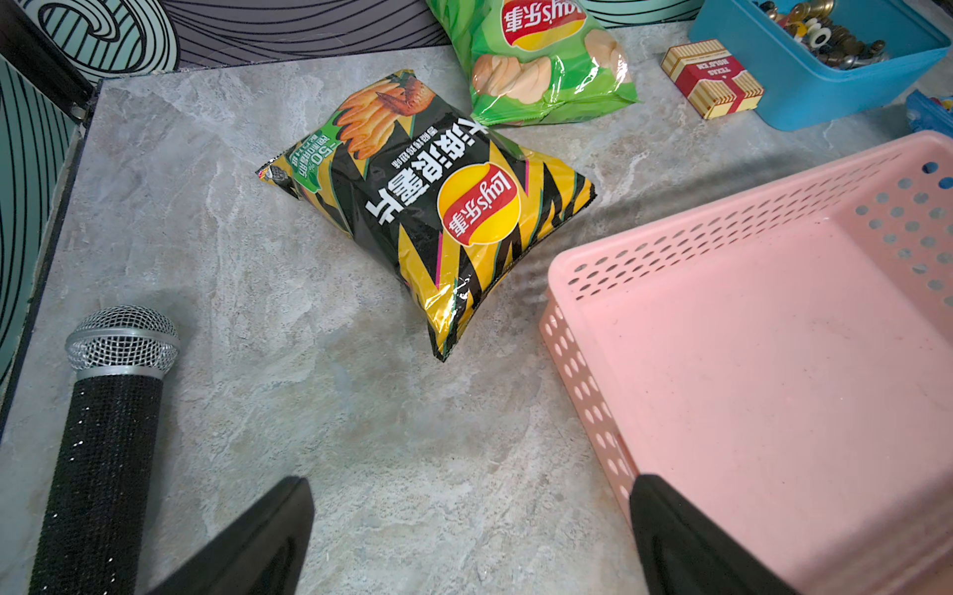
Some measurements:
Cam view up-or-down from the gripper axis for the black-and-yellow bag at [444, 199] ... Up.
the green bag at [544, 63] left-right offset from the fingertips ... 6.4 cm to the right.
the shallow pink perforated plastic basket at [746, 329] L/R of the jaws ... Right.
the black-and-yellow bag at [444, 199] offset from gripper (L/R) ... 1.7 cm to the left.
end effector tip to the microphone distance ... 22.5 cm.
depth at the green bag at [544, 63] ... 28.9 cm.
